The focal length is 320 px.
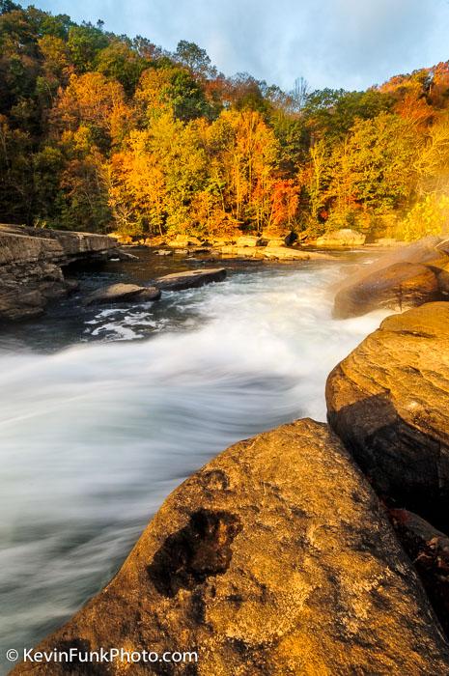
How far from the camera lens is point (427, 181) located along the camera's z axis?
28.8m

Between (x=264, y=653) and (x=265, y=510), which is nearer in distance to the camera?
(x=264, y=653)

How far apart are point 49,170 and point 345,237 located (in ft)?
88.5

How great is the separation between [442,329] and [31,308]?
10043mm

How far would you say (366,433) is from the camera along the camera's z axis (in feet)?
9.73

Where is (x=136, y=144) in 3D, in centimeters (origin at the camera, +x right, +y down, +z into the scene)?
(-823, -1813, 2964)

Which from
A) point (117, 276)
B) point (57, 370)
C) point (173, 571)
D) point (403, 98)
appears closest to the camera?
point (173, 571)

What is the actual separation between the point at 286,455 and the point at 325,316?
7466 millimetres

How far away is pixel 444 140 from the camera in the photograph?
92.2 ft

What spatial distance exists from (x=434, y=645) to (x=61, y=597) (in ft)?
8.33

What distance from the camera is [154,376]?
248 inches

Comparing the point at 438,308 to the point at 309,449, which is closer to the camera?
the point at 309,449

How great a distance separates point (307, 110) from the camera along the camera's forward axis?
33.2m

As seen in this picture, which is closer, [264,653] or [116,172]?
[264,653]

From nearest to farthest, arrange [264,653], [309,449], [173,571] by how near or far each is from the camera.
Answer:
1. [264,653]
2. [173,571]
3. [309,449]

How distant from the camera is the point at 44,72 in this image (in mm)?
41594

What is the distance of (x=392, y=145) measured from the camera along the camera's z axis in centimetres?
2689

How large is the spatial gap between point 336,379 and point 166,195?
94.0 feet

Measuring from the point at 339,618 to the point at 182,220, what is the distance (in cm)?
2908

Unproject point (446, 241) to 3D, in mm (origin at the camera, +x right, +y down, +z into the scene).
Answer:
(6818, -2949, 9719)

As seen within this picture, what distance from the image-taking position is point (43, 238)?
10.6 metres

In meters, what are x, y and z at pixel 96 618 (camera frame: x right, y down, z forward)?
(-0.57, 1.24, 1.40)

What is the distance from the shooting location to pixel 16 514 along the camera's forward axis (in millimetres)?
3070
